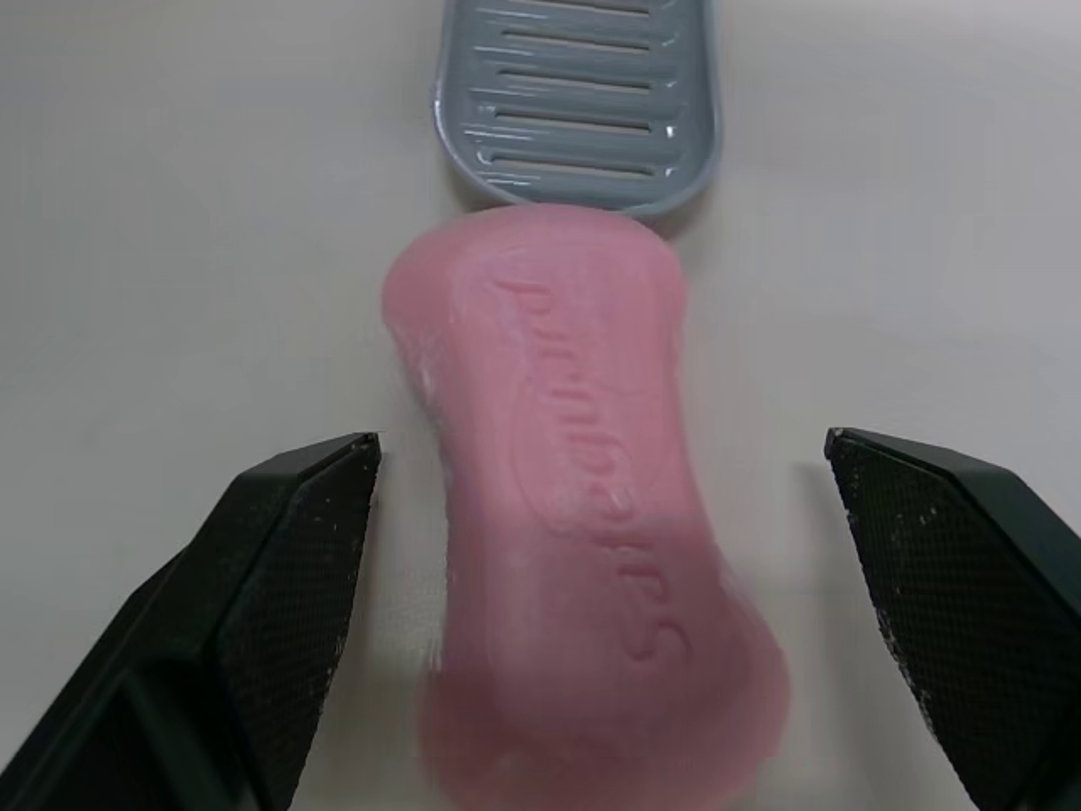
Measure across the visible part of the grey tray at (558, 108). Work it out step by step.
Real size ~ 5.8 cm
Edges: (434, 108), (718, 108)
Apparent size = 718 - 434 = 284 px
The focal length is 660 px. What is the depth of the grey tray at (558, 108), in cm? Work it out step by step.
Distance = focal length * real size / apparent size = 660 * 5.8 / 284 = 13.5 cm
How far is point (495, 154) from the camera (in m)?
0.13
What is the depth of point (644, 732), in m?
0.07
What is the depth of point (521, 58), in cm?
13.9
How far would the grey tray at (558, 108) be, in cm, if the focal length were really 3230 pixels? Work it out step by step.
Distance = focal length * real size / apparent size = 3230 * 5.8 / 284 = 66.0 cm
